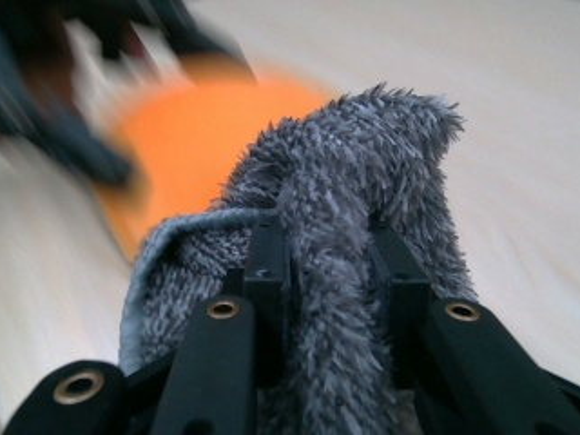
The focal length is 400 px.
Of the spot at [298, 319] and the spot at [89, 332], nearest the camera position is the spot at [298, 319].
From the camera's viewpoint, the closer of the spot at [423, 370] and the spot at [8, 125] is the spot at [423, 370].
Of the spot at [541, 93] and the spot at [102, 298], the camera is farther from the spot at [541, 93].
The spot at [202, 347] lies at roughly 61 millimeters from the camera.
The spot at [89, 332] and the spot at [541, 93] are 329 millimeters apart.
